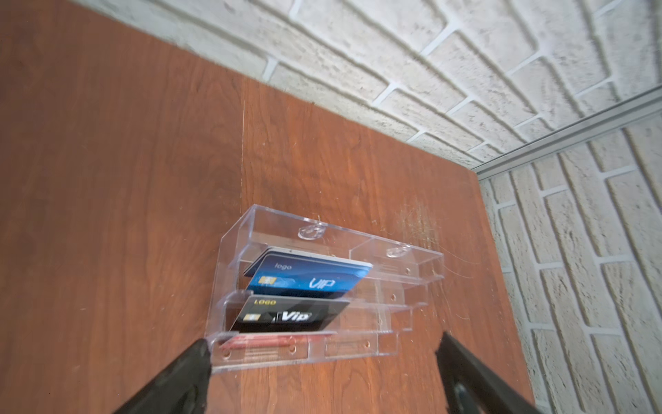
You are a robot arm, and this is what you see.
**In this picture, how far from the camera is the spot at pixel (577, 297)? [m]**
It's about 0.474 m away.

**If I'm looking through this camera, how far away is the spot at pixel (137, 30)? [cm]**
23.9 cm, roughly.

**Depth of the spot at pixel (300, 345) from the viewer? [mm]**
236 mm.

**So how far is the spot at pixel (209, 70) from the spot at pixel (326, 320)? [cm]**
Straight line: 28.7 cm.

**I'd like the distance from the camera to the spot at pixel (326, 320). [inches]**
I'd say 8.2 in.

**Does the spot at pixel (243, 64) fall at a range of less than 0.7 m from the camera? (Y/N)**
Y

